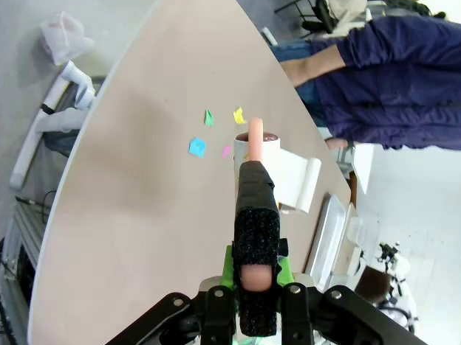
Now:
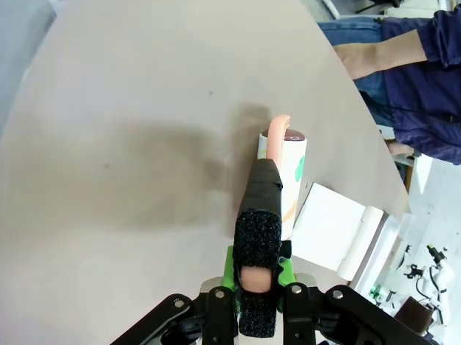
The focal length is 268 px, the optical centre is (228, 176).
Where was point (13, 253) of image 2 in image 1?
[94, 146]
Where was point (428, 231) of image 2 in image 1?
[380, 238]
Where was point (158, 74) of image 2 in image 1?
[167, 70]
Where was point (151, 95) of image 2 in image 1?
[164, 80]
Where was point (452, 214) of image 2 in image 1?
[401, 218]
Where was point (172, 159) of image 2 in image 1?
[173, 115]
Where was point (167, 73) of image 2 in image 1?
[171, 70]
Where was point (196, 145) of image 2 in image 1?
[184, 110]
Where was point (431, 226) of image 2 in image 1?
[382, 232]
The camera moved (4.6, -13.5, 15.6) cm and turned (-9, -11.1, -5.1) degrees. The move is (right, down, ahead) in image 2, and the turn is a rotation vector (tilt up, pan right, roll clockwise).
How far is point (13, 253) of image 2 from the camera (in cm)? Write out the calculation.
Same point in image 1: (94, 146)
Lens distortion: too large to triangulate
Estimated depth: about 12.5 cm
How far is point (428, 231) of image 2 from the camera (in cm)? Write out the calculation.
Same point in image 1: (380, 238)
Lens distortion: too large to triangulate
Estimated depth: about 276.2 cm
